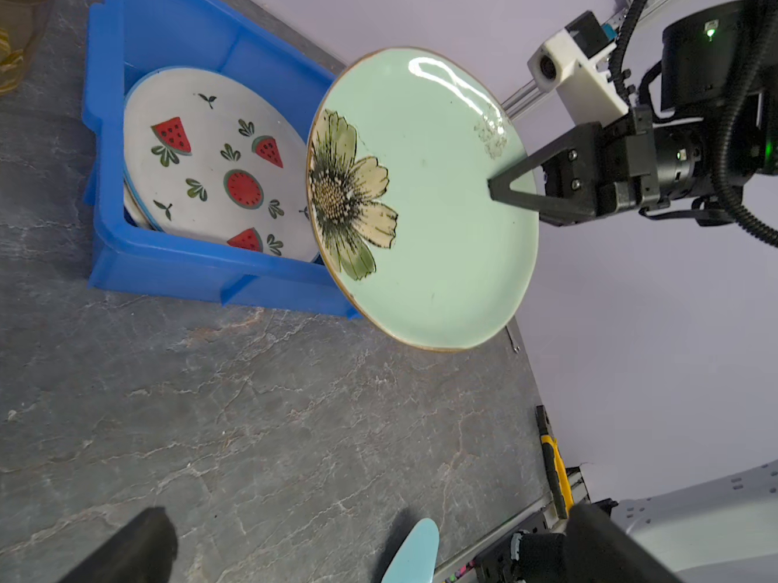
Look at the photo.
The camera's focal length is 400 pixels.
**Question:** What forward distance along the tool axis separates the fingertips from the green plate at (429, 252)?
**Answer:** That'd be 212 millimeters.

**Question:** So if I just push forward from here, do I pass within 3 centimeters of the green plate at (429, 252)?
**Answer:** No.

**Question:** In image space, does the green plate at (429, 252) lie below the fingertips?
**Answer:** No.

